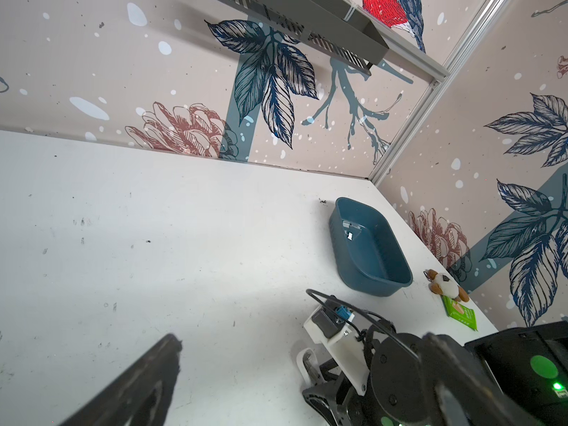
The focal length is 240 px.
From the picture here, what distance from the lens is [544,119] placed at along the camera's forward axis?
0.55 meters

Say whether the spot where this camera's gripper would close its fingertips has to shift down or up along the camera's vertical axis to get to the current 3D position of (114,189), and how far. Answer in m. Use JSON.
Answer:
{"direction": "up", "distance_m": 0.090}

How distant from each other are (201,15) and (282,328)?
57.8 centimetres

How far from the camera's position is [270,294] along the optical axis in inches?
16.93

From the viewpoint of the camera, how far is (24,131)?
0.51 m

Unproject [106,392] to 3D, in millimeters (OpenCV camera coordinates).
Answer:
(-48, 46, 70)

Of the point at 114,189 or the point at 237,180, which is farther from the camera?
the point at 237,180

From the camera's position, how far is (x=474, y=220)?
68.8 cm

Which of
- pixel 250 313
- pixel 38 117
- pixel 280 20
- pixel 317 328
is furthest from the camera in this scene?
pixel 38 117

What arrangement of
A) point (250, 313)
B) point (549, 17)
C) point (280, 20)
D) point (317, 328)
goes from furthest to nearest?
point (549, 17) > point (280, 20) > point (250, 313) > point (317, 328)

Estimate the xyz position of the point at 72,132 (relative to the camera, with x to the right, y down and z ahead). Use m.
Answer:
(-0.450, -0.162, 0.536)

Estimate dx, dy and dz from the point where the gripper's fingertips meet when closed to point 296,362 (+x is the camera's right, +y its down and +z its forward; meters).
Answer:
(0.015, 0.161, 0.271)

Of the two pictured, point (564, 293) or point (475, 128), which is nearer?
point (564, 293)

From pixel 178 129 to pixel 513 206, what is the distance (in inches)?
35.27

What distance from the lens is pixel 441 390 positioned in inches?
3.10

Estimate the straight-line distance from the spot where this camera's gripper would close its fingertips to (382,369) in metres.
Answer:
0.14

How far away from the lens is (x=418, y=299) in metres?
0.57

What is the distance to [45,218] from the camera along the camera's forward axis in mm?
379

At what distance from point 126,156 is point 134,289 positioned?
12.15 inches

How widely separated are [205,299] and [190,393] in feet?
0.38

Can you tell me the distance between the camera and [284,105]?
67.6 centimetres

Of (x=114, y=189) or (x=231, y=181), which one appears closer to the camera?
(x=114, y=189)

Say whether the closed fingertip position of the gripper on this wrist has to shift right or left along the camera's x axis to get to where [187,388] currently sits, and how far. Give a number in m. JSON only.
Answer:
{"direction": "left", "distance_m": 0.120}

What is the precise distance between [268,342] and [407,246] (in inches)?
21.30

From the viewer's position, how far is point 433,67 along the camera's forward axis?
0.71 metres

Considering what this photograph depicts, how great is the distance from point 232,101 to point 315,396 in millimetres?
602

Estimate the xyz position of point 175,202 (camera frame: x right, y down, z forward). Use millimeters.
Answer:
(-216, -21, 498)
